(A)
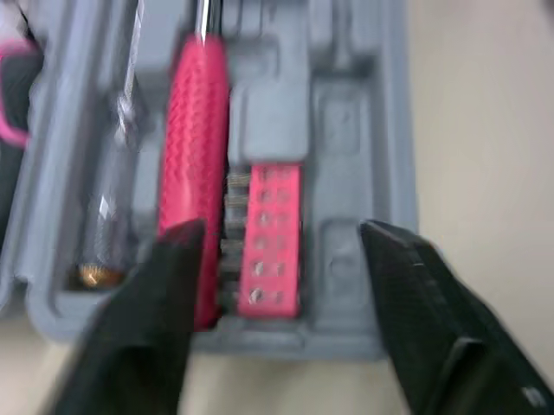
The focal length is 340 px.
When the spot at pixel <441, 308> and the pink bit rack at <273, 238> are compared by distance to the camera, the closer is the spot at pixel <441, 308>.
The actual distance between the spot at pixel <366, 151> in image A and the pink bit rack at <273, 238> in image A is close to 1.8 in.
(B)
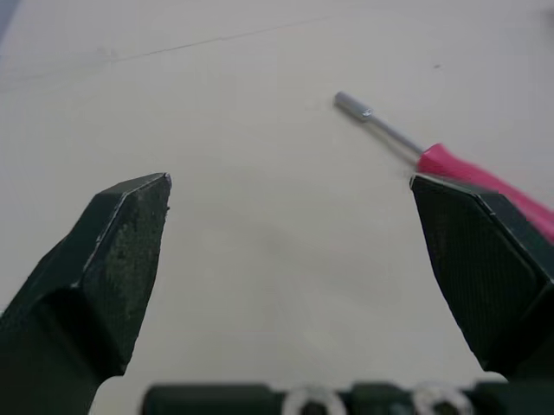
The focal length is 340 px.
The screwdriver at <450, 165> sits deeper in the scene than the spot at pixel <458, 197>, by 4.8 in.
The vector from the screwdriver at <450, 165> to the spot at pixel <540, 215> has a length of 2.2 in.
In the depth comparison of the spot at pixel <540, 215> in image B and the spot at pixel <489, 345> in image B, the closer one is the spot at pixel <489, 345> in image B.
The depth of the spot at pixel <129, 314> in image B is 2.7 in.
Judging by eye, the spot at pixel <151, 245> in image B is 3.2 in from the camera.
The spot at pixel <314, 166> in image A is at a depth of 4.8 in.
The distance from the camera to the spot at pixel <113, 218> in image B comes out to 2.5 in.
